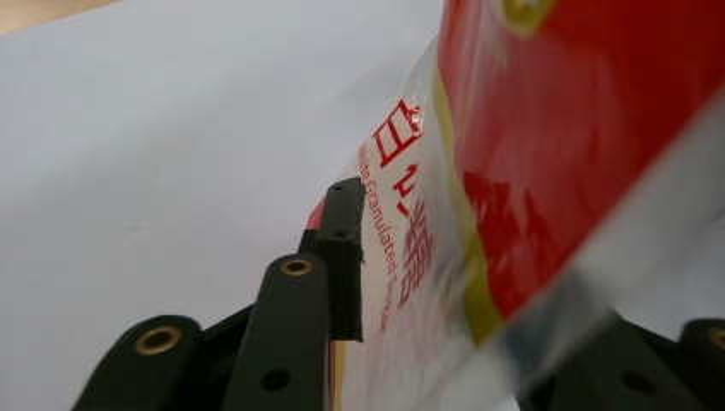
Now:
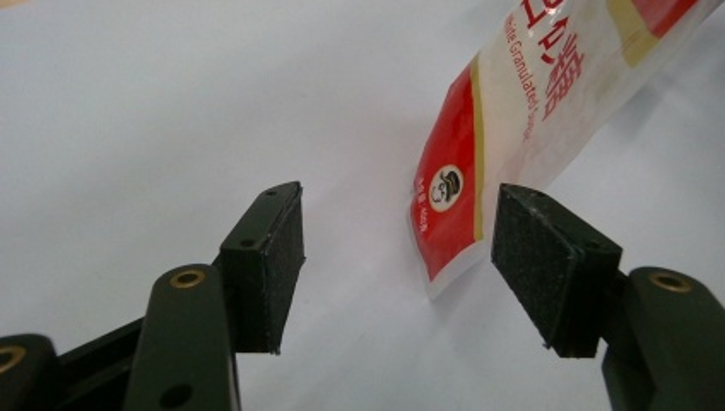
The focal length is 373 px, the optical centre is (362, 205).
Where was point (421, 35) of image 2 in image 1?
[294, 123]
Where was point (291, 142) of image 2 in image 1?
[113, 303]
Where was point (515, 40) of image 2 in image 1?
moved
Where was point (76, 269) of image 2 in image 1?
out of view
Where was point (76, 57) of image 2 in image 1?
out of view
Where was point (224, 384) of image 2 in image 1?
on the gripper
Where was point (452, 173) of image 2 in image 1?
hidden
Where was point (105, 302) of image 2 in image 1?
out of view
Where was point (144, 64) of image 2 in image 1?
out of view
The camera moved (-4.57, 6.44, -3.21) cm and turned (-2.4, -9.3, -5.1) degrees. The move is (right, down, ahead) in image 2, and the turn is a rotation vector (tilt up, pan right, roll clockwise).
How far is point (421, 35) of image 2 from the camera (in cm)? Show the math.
In image 1: (294, 123)
Lens distortion: small
With the camera's turn undone = (294, 123) rotated by (2.4, 9.3, 5.1) degrees = (363, 105)
Disparity in y = 105 − 35 = 70 px
Pixels from centre = 105 − 205 = -100 px
Depth = (focal length × move down − pixels from centre × move ahead) / disparity = (373 × 6.44 − (-100) × (-3.21)) / 70 = (2402.12 − 321) / 70 = 2081.12 / 70 = 29.7 cm
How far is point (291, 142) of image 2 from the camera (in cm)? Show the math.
In image 1: (113, 303)
Lens distortion: small
With the camera's turn undone = (113, 303) rotated by (2.4, 9.3, 5.1) degrees = (188, 261)
Disparity in y = 261 − 142 = 119 px
Pixels from centre = 261 − 205 = 56 px
Depth = (focal length × move down − pixels from centre × move ahead) / disparity = (373 × 6.44 − 56 × (-3.21)) / 119 = (2402.12 − (-179.76)) / 119 = 2581.88 / 119 = 21.7 cm
